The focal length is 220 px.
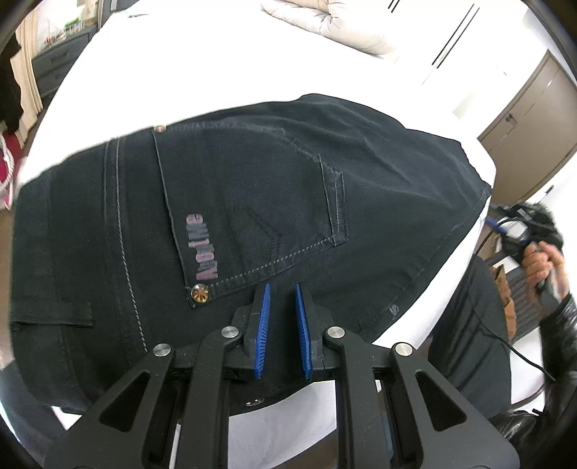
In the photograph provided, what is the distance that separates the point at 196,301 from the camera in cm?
11.0

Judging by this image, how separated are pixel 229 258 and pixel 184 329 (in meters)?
0.048

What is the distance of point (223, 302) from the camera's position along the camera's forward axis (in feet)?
0.376

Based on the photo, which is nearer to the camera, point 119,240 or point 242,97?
point 119,240

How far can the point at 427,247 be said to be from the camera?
0.188 metres

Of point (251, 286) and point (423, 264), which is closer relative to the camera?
point (251, 286)

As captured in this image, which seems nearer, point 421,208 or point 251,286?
point 251,286

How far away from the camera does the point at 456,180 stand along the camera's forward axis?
29.8cm

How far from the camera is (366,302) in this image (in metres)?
0.142

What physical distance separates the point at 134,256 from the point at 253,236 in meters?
0.073

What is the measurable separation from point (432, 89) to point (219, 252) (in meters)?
2.581

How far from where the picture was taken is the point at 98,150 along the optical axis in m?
0.127

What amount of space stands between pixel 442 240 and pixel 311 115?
19.9cm

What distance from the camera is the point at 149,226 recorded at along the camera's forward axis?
11.7 cm

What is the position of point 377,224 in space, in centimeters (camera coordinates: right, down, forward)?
(8.1, -0.8, 18.0)

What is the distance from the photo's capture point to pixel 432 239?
196mm

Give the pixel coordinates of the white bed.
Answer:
[224,61]

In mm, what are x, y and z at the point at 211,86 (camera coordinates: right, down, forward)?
(-94, -193, 236)
